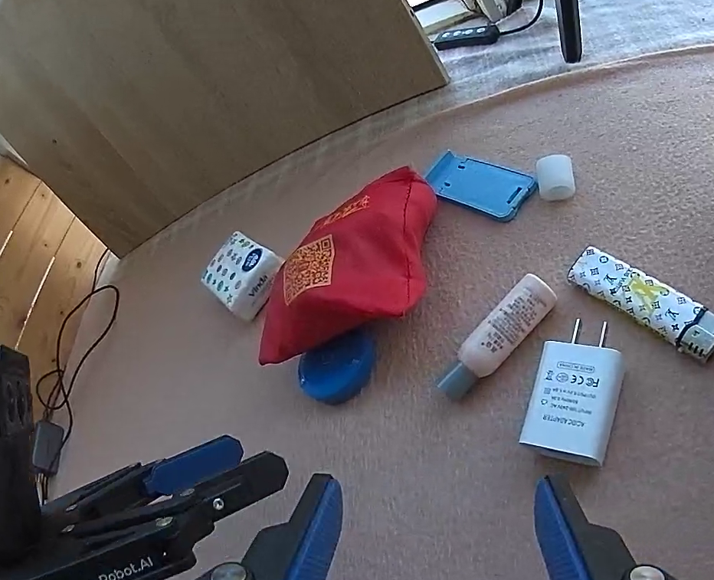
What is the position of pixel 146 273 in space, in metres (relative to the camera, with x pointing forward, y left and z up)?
(0.576, 0.275, 0.030)

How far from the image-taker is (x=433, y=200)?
0.284 m

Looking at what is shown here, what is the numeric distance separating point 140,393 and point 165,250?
8.05 inches

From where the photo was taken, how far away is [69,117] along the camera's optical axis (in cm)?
49.5

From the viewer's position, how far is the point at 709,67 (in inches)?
9.37

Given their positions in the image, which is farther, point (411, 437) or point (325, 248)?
point (325, 248)

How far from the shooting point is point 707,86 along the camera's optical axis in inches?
9.11

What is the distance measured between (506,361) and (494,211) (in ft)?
0.318

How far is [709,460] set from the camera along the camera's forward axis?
140 mm

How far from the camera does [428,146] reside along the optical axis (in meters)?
0.350

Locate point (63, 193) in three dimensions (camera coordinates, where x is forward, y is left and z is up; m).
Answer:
(0.597, 0.438, 0.158)

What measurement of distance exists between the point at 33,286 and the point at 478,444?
2.366 feet

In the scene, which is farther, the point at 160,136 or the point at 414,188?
the point at 160,136

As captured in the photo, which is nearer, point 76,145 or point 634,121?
point 634,121

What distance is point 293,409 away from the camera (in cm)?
29.1

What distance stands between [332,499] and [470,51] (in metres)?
0.429

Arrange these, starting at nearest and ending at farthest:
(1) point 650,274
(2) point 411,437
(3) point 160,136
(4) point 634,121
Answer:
(1) point 650,274
(2) point 411,437
(4) point 634,121
(3) point 160,136

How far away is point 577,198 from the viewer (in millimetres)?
247

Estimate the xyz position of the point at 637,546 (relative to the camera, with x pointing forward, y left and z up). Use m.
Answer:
(0.141, -0.108, -0.099)

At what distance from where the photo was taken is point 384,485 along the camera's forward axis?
0.738 ft

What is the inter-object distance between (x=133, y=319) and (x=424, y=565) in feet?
1.523

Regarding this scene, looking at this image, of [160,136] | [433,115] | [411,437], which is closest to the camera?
[411,437]

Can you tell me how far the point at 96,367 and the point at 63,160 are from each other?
0.937 ft
